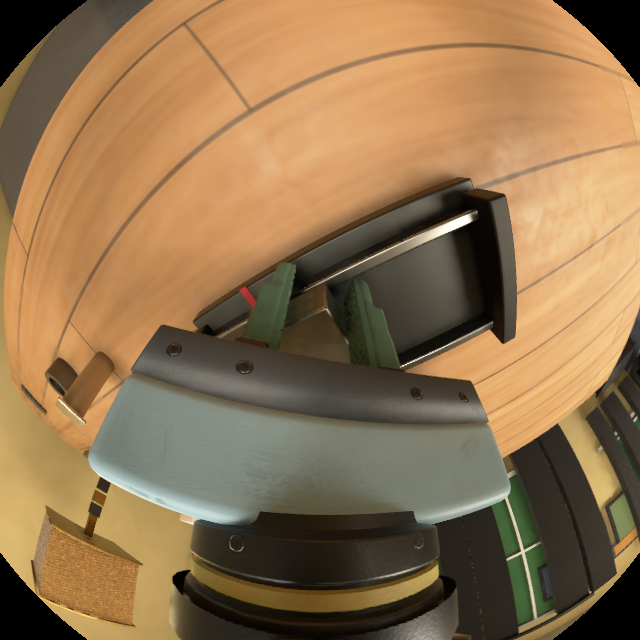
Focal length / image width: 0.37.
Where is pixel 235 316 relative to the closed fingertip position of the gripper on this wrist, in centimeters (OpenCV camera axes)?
(-6.6, 2.0, 2.5)

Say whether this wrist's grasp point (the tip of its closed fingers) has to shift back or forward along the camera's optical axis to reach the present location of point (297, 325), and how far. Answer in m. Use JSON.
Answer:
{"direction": "back", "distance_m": 0.025}

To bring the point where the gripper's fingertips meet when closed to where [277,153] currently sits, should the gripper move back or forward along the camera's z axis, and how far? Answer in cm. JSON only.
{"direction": "back", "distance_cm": 2.3}

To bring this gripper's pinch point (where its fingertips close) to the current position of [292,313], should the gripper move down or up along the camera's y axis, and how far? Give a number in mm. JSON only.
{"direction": "down", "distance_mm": 19}

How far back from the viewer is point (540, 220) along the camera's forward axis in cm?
14.4

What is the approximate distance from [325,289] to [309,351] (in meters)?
0.037

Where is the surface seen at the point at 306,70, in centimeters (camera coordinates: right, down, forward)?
(-0.9, -16.3, 9.4)

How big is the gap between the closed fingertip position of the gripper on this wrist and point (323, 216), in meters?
0.049

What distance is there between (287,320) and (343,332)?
32mm

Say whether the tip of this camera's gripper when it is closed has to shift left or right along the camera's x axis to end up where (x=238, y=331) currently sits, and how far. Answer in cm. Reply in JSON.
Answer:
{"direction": "left", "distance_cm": 5.6}

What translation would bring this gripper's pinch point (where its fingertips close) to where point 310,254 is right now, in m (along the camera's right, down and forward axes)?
(-0.007, -0.020, 0.000)

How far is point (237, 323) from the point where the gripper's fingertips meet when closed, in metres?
0.065

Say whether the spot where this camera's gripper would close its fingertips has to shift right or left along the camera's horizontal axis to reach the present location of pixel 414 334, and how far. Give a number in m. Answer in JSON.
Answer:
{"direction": "right", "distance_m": 0.079}

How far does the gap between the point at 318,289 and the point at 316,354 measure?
0.038 metres

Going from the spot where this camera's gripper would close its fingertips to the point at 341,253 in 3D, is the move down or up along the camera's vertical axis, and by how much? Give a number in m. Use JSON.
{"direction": "up", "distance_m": 0.021}

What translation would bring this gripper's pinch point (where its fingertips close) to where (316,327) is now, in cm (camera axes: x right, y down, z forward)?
(-0.2, 2.7, -2.4)

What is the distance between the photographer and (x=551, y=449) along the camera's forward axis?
4.553 ft

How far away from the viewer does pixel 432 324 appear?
0.185 m

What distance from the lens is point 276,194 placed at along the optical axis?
0.144 m

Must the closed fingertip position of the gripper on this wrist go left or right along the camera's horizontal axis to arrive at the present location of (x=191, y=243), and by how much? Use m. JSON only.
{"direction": "left", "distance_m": 0.100}
